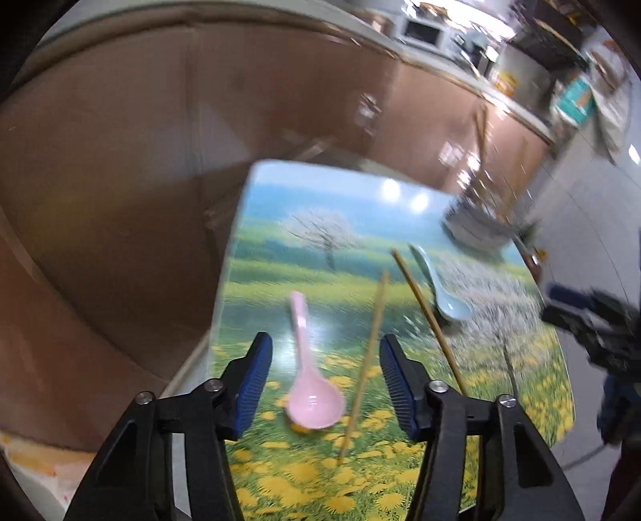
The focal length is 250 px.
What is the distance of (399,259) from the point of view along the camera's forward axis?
34.1 centimetres

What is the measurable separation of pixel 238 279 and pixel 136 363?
0.304 m

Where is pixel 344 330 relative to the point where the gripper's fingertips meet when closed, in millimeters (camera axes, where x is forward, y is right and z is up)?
(131, 21, -27)

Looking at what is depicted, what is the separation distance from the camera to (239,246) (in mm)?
299

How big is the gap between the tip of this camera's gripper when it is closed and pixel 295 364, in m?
0.115

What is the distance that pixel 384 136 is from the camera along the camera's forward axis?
119.8cm

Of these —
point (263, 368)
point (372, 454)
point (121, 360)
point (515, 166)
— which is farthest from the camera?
point (515, 166)

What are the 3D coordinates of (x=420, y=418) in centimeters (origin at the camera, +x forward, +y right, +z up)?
(6.6, 3.1, -4.7)

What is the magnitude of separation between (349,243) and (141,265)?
0.307 meters

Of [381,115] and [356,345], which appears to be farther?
[381,115]

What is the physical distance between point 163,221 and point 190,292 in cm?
18.6

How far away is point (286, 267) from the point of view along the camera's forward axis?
0.970 feet

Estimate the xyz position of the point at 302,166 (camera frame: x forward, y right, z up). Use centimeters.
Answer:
(44.0, -4.4, 20.2)

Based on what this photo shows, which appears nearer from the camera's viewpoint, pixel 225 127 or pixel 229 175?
pixel 225 127

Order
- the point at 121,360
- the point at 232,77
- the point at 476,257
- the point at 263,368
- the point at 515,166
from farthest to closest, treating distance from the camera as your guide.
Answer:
the point at 515,166, the point at 476,257, the point at 121,360, the point at 232,77, the point at 263,368

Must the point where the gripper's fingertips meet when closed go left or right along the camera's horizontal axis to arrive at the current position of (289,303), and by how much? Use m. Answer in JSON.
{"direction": "left", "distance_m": 0.039}

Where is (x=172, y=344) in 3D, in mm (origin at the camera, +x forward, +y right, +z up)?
(439, -329, -154)

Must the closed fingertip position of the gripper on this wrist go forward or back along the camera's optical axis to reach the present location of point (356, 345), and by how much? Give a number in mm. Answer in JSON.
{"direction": "forward", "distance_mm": 123}

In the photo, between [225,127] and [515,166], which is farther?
[515,166]

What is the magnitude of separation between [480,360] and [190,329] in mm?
561

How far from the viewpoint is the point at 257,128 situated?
1.245ft

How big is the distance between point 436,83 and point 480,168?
96.8cm

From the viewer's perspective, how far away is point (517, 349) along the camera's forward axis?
28.8 cm

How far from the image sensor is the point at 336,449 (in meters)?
0.185

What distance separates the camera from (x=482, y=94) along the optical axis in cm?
77.2

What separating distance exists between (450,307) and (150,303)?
455 mm

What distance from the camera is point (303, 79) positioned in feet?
1.296
